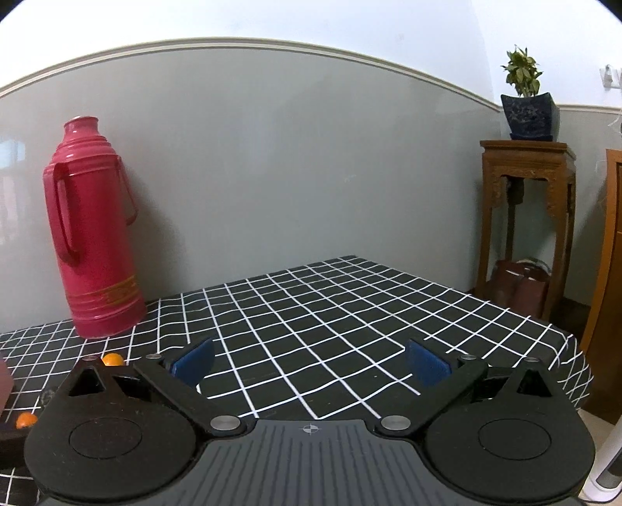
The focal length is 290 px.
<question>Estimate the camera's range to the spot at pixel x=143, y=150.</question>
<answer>46.4 cm</answer>
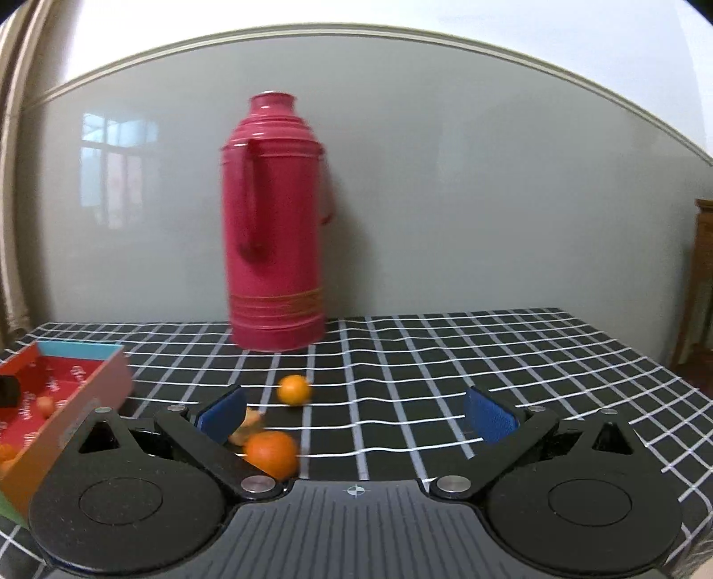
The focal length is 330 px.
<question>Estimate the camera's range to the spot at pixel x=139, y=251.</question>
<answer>51.7 cm</answer>
